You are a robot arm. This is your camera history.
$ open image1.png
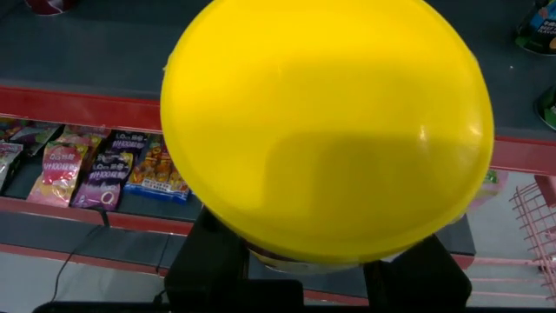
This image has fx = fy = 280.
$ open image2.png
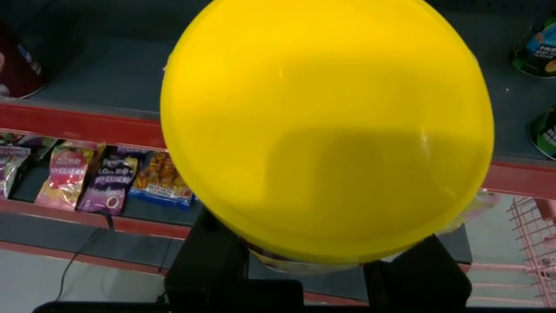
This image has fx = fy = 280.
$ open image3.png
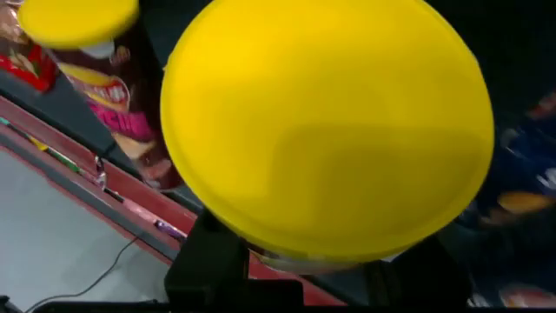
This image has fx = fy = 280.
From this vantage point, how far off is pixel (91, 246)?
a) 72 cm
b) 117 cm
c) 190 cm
b)
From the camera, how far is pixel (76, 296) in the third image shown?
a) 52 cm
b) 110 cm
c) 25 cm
b)
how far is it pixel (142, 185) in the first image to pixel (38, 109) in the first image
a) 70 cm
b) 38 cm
b)
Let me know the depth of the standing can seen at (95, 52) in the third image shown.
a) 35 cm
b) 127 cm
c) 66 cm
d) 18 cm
d)
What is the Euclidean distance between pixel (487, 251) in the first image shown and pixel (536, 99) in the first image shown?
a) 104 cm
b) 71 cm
a)
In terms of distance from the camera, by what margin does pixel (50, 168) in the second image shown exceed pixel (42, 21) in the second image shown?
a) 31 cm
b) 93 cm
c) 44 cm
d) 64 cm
a)
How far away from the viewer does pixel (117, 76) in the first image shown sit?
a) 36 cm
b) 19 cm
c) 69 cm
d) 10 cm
a)
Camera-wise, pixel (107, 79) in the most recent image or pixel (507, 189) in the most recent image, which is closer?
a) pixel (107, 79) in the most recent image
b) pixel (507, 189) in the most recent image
a)
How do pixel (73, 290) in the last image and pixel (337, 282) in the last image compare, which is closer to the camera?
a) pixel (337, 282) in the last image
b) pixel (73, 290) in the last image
a)
